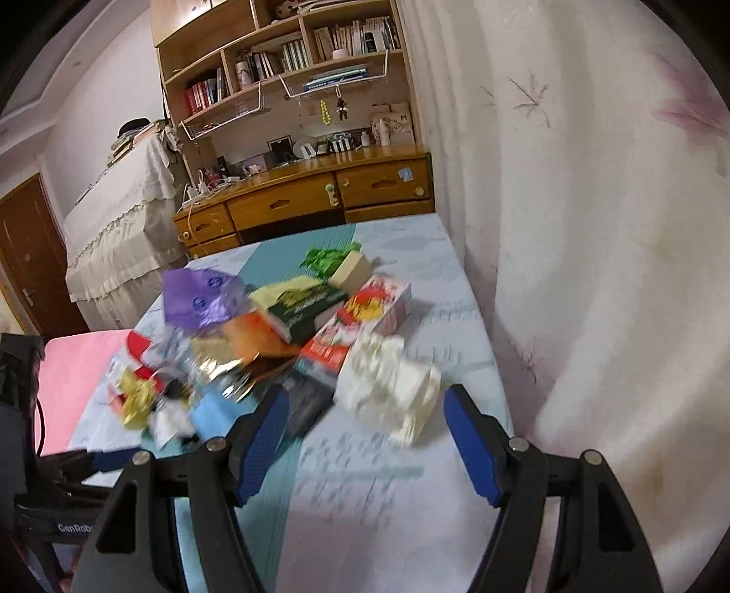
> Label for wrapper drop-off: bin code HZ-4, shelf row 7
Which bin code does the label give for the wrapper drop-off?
The label gives bin code HZ-4.
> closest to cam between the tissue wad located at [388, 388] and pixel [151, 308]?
The tissue wad located at [388, 388].
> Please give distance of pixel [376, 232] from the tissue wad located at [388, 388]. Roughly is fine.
15 inches.
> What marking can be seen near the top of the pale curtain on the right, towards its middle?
It has a thin, dark, branching mark that looks like a twig or star.
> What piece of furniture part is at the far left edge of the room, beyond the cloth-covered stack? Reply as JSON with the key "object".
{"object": "door"}
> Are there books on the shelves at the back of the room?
Yes, there are several.
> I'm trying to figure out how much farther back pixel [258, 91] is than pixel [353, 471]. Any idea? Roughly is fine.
27 inches.
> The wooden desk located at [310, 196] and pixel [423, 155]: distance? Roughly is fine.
17 inches.
